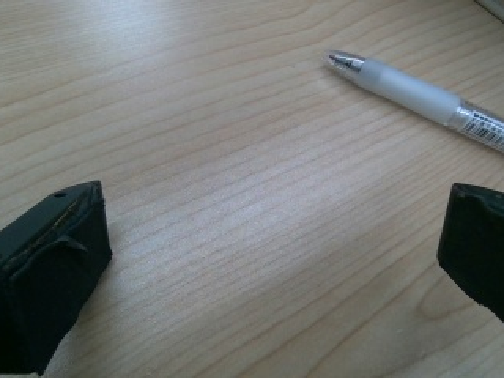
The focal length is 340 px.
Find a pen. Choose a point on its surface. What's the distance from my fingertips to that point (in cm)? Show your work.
Where the fingertips would meet: at (268, 195), depth ≈ 11.2 cm
Pen: at (429, 100), depth ≈ 13.0 cm
Forward = object depth − fingertip depth = 13.0 − 11.2 = 1.8 cm
Right of the fingertips ≈ 6.3 cm
Down from the fingertips ≈ -3.6 cm
Distance = √(forward² + right² + down²) = √(1.8² + 6.3² + (-3.6)²) = 7.5 cm
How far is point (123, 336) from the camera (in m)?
0.09
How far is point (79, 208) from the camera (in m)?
0.07
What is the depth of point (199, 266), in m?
0.10
